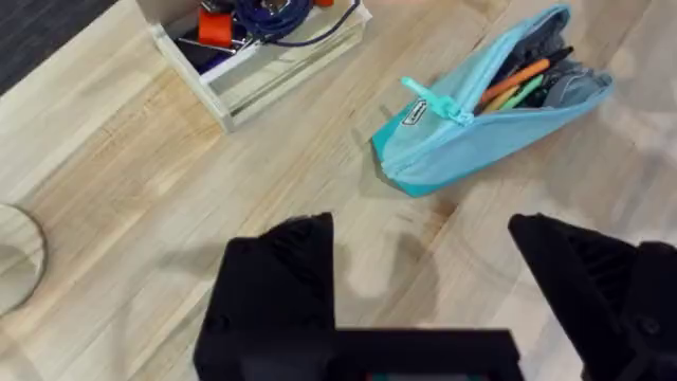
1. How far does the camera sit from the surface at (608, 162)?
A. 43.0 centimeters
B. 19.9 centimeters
A
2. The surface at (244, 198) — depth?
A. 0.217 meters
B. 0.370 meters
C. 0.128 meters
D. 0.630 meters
B
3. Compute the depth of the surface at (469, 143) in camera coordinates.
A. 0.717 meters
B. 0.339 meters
B
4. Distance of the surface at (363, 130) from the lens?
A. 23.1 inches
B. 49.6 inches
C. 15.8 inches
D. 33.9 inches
C
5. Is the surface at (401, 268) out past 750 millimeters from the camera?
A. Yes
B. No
B
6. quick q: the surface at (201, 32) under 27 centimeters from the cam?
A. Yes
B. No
B
